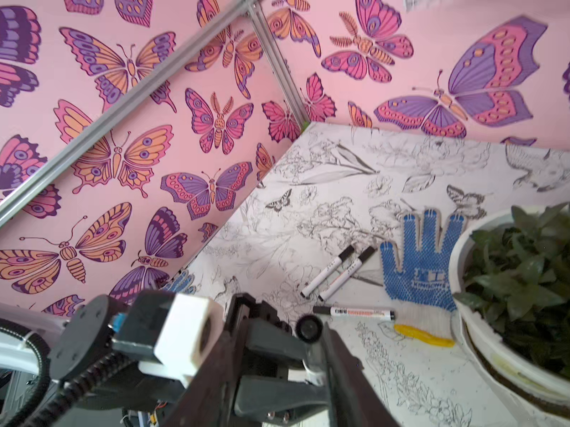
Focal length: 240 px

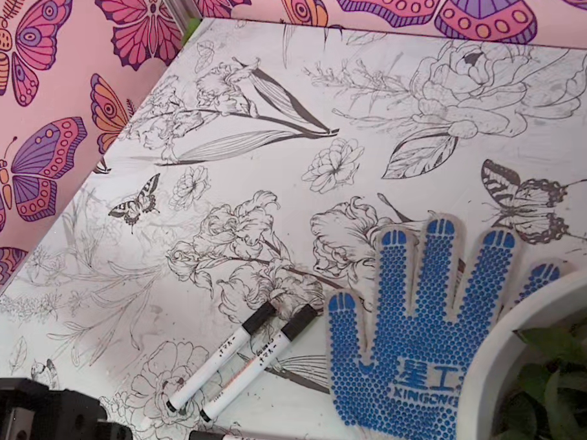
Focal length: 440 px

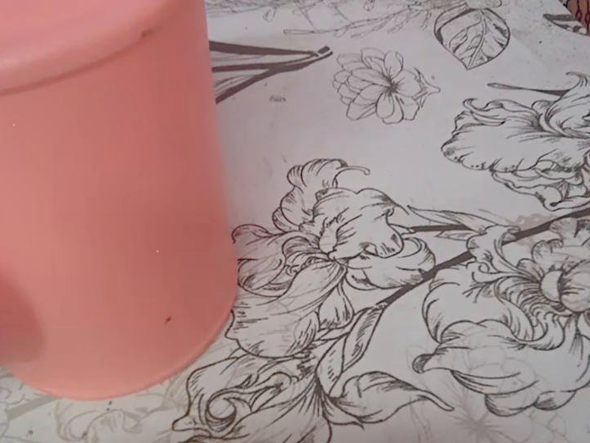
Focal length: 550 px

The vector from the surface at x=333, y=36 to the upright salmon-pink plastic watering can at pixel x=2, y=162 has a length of 25.7 centimetres.
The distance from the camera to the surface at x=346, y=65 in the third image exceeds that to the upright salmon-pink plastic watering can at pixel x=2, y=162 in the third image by 20.4 centimetres.
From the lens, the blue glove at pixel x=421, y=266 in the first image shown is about 41.6 centimetres away.
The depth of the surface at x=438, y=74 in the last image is 31.7 centimetres.
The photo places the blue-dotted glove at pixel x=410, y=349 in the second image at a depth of 37.2 centimetres.
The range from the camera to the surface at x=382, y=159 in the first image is 59.7 centimetres.
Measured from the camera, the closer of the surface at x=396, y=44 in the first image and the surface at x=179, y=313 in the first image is the surface at x=179, y=313 in the first image.
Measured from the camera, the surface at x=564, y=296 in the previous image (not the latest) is 23.0 centimetres away.
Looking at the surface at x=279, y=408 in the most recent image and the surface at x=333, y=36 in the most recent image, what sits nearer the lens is the surface at x=279, y=408 in the most recent image.
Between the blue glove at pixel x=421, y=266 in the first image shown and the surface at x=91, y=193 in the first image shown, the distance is 73.7 centimetres.
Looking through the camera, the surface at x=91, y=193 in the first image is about 57.7 centimetres away.
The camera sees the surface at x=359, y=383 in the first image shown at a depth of 6.9 centimetres.
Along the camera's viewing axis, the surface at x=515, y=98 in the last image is 30.2 centimetres out.
